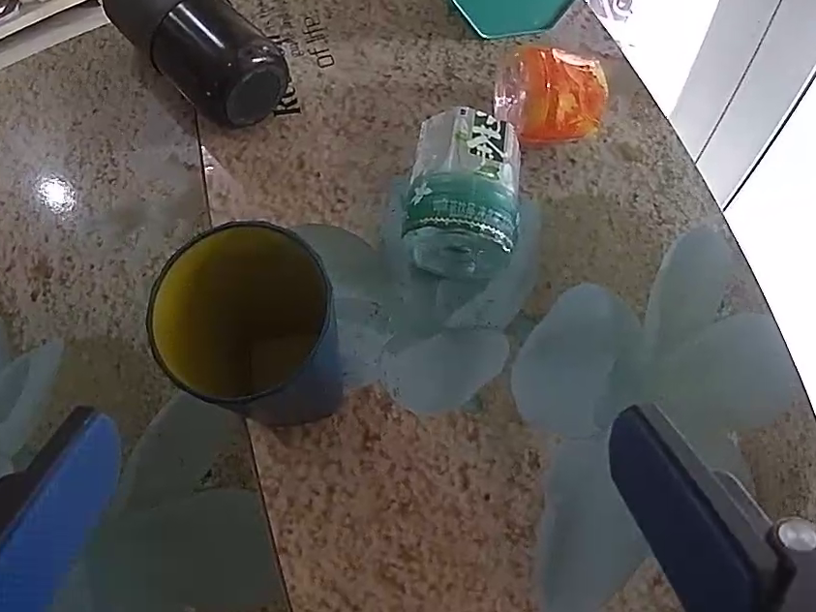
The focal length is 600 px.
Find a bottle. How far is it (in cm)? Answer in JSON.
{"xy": [462, 199], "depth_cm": 30.0}
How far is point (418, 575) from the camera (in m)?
0.273
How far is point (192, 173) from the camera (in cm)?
40.3
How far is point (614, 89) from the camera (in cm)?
40.4
